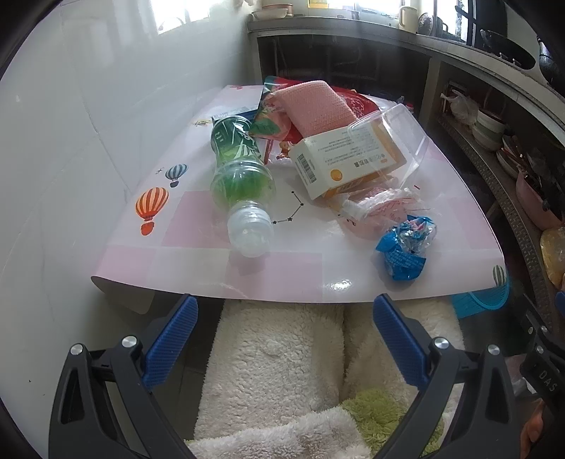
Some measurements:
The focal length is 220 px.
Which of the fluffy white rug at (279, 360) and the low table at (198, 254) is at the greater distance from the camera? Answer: low table
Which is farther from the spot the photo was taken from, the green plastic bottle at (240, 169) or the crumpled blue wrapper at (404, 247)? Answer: green plastic bottle
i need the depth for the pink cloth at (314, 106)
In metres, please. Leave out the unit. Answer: 0.234
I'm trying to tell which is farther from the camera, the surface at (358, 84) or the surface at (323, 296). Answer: surface at (358, 84)
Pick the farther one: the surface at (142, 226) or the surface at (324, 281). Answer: surface at (142, 226)
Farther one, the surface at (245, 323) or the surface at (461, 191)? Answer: surface at (461, 191)
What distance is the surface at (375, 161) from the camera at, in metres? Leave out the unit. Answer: 0.219
